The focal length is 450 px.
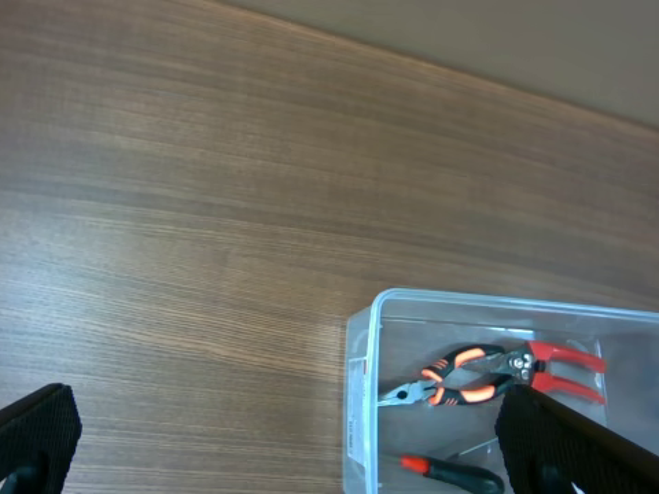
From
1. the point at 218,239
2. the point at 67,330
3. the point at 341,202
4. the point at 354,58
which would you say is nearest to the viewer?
the point at 67,330

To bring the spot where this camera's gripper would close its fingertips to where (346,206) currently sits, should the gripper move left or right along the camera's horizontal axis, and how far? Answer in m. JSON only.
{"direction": "right", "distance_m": 0.025}

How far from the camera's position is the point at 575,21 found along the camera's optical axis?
47.7 cm

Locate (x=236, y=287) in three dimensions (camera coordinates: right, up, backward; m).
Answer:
(-0.088, -0.038, -0.414)

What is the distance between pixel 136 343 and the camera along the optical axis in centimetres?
37.7

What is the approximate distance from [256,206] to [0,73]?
279 millimetres

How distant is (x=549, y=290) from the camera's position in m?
0.508

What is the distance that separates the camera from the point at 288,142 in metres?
0.469

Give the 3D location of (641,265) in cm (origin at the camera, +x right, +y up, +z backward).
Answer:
(36.6, -2.2, -55.1)

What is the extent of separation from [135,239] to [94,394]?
0.139 metres

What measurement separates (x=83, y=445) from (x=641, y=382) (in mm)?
534

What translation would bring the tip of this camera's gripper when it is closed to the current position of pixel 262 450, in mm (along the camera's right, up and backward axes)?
(-50, -144, -290)

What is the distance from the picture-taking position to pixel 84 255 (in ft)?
1.258

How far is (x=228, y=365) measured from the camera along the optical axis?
1.294ft

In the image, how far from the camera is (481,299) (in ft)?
1.259

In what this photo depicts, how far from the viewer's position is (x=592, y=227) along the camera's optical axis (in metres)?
0.546

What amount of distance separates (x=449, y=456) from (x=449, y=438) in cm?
1.6

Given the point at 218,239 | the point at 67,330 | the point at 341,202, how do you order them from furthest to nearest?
1. the point at 341,202
2. the point at 218,239
3. the point at 67,330

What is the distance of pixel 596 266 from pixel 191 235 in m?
0.453

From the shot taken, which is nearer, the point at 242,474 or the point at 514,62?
the point at 242,474

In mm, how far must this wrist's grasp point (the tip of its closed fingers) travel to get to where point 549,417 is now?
49

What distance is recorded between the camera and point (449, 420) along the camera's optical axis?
0.439 metres

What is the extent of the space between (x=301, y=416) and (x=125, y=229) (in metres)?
0.235

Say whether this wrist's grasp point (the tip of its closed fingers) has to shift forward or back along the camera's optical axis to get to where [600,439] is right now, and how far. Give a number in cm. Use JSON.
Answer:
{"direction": "back", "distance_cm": 2.4}

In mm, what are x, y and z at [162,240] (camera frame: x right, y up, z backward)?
(-157, 6, -406)

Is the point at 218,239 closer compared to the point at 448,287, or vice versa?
the point at 218,239

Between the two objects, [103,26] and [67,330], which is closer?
[67,330]
